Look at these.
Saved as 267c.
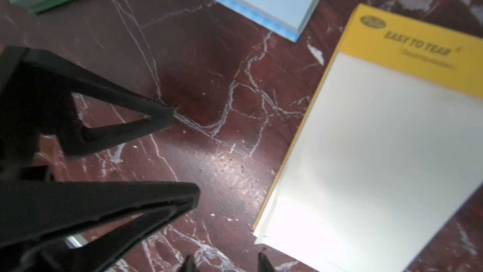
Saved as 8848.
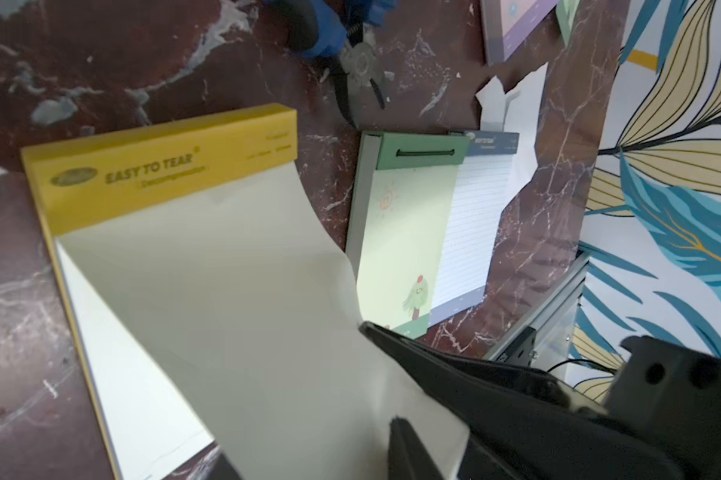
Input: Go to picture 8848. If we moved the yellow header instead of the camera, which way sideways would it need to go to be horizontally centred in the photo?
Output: Right
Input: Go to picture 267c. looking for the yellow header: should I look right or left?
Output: Right
